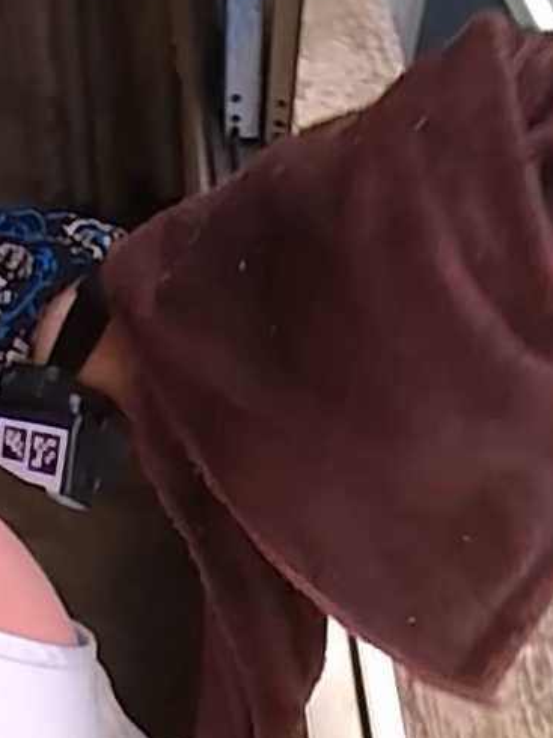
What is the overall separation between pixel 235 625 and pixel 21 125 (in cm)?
164.5

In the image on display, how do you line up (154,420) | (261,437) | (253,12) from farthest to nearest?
(253,12), (154,420), (261,437)

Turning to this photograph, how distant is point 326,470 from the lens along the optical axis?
279 mm

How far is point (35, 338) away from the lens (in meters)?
0.35

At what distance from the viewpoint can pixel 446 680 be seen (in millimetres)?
312

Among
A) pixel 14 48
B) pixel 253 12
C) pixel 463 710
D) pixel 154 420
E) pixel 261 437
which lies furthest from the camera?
pixel 14 48

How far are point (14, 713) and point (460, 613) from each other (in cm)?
15.0

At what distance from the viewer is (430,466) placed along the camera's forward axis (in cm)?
26.7

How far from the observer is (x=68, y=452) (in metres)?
0.32

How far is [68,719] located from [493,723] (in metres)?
0.25

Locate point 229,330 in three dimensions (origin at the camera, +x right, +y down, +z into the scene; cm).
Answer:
(-1.5, -1.1, 27.9)

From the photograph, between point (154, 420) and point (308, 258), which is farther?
point (154, 420)

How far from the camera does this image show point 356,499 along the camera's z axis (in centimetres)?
28.6

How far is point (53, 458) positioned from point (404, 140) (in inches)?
6.57

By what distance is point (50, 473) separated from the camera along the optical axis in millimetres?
321

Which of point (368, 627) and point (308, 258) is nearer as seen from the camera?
point (308, 258)

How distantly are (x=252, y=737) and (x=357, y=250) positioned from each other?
0.776ft

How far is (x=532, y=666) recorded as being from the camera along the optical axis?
1.551ft

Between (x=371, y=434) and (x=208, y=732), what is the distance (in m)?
0.20

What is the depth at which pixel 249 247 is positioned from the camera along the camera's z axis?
27.7 cm

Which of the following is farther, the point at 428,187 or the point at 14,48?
the point at 14,48

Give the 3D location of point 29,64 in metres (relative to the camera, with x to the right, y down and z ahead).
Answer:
(-0.482, -0.593, 1.760)

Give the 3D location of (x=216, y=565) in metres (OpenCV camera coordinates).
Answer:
(-0.024, 0.077, 0.351)
